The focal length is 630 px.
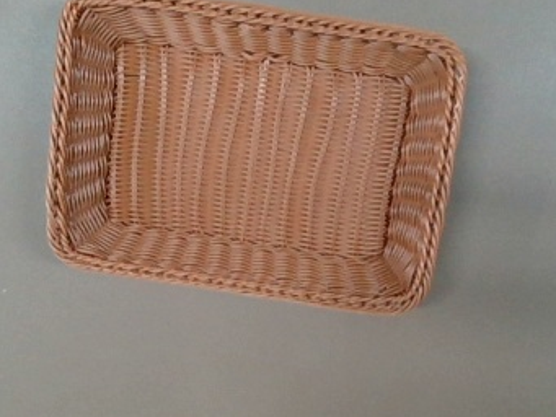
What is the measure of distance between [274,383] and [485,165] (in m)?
0.300

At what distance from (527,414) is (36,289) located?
515 mm

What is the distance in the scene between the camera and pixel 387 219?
608 mm

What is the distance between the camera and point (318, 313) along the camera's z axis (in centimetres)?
62.7

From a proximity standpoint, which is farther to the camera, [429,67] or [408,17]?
[408,17]

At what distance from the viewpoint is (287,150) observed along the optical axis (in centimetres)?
60.1

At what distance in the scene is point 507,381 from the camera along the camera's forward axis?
24.83 inches

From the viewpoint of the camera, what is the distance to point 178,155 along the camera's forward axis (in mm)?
606

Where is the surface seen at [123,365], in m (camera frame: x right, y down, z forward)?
(-0.159, 0.162, 0.642)

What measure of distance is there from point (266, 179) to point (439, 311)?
215 mm

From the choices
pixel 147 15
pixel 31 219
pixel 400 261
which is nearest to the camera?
pixel 147 15

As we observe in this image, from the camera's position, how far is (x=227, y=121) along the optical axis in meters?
0.599

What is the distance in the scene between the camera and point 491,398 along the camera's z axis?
63.4 centimetres

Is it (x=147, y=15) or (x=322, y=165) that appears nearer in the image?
(x=147, y=15)

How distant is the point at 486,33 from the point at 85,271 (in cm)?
44.6

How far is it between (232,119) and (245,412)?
298 mm

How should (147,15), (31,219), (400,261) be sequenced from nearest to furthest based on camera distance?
(147,15), (400,261), (31,219)

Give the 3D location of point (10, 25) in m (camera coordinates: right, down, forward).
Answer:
(-0.251, -0.172, 0.597)

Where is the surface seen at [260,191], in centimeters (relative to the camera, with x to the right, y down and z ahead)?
(-1.7, -1.6, 60.8)

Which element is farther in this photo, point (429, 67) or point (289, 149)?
point (289, 149)

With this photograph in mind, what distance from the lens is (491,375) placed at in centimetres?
63.0

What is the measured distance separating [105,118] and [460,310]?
0.391 meters

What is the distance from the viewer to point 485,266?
2.019 feet
